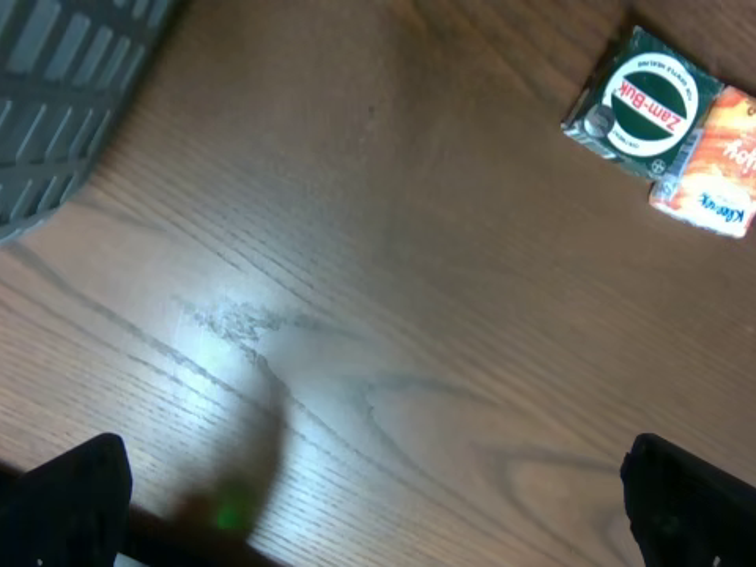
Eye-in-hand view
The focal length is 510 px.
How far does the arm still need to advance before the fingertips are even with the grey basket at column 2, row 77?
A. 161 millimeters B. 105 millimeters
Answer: B
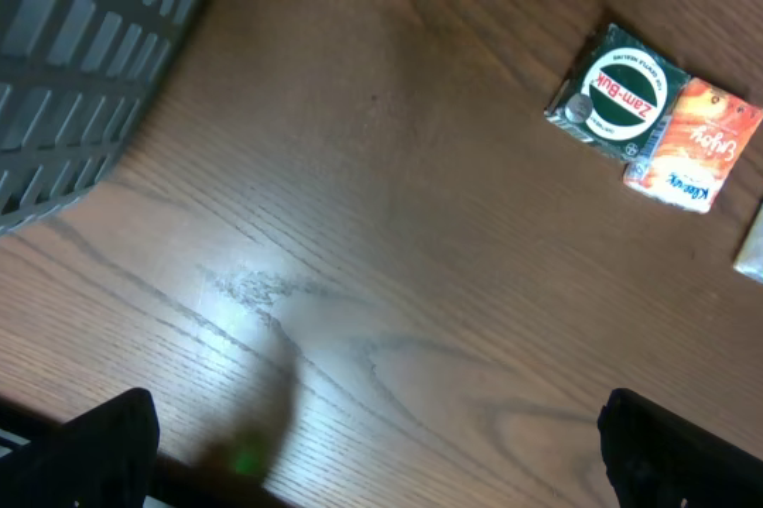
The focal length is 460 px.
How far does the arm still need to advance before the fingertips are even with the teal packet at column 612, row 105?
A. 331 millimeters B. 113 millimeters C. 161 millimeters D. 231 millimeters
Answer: D
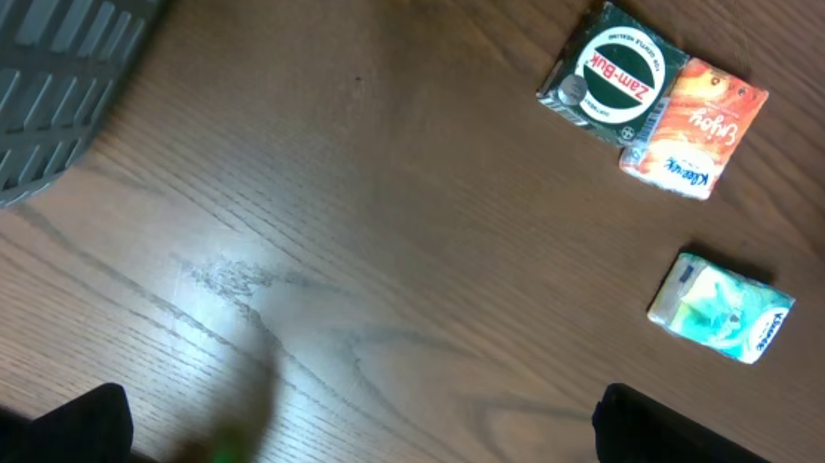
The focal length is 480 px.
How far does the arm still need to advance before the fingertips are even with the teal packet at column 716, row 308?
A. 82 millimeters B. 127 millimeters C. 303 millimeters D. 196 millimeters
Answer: D
